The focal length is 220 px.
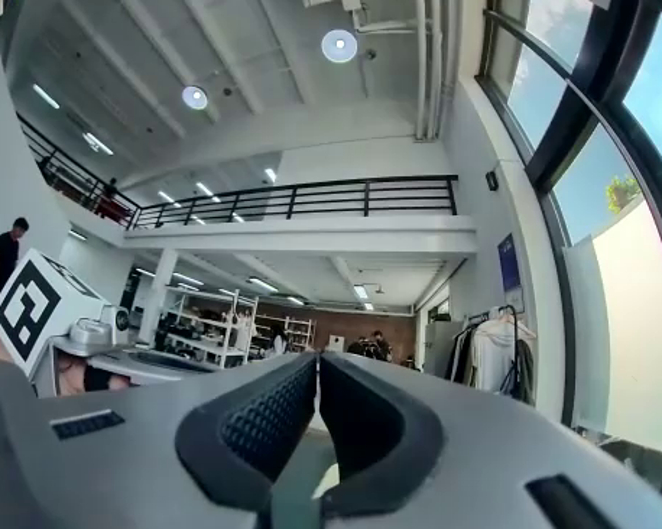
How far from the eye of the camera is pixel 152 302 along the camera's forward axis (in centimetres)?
322.3

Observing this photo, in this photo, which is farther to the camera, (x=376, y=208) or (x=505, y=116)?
(x=376, y=208)

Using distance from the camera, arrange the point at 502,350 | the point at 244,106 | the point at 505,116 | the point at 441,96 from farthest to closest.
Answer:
1. the point at 244,106
2. the point at 441,96
3. the point at 505,116
4. the point at 502,350

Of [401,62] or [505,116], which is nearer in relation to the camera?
[505,116]

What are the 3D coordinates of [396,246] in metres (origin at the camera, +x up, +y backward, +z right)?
(0.215, -2.642, 0.812)

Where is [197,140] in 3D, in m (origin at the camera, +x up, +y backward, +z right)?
(2.877, -4.141, -3.140)

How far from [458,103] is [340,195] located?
221.8 centimetres

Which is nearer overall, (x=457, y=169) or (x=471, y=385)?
(x=471, y=385)

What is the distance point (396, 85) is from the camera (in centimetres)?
316.2

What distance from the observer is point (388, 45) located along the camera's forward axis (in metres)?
2.47

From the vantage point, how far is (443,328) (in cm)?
264.5

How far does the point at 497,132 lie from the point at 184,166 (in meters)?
5.65

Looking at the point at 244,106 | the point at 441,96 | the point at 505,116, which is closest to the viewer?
the point at 505,116

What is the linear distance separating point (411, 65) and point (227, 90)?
3.42 m

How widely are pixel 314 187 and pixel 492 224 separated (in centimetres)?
262.2

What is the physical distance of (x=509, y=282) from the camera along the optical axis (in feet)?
5.21

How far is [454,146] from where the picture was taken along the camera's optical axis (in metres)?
2.78

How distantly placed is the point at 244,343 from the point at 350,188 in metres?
3.01

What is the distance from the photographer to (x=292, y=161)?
3.85 meters

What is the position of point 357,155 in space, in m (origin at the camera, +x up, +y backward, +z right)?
(1.903, -3.544, 0.486)

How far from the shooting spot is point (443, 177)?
2975 millimetres

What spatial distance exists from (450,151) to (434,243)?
171.0 centimetres

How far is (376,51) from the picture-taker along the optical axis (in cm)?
259.2
